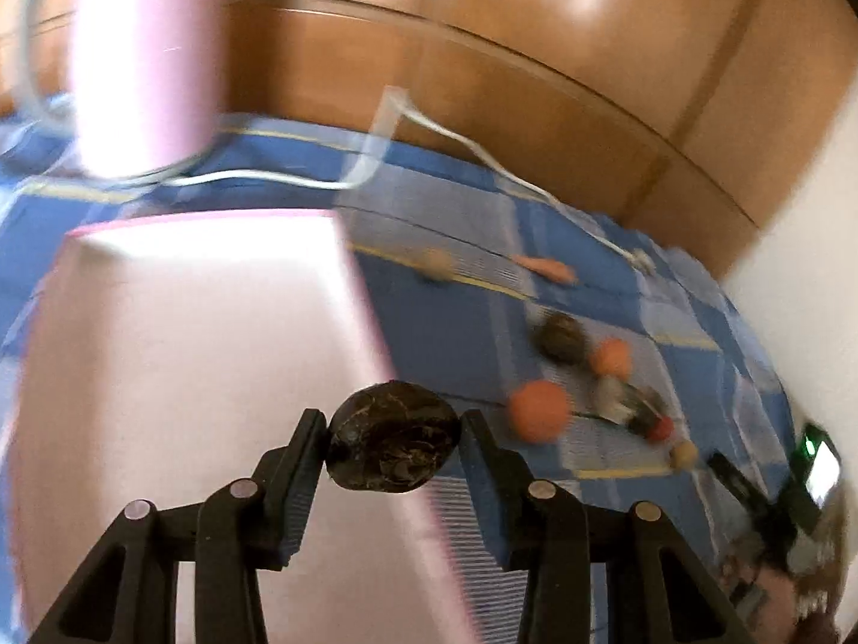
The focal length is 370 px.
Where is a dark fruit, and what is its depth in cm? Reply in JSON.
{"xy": [394, 444], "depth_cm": 9.7}
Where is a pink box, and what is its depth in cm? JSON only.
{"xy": [184, 359], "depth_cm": 17.6}
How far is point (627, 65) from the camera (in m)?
0.303
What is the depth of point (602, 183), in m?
0.443
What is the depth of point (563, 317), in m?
0.266
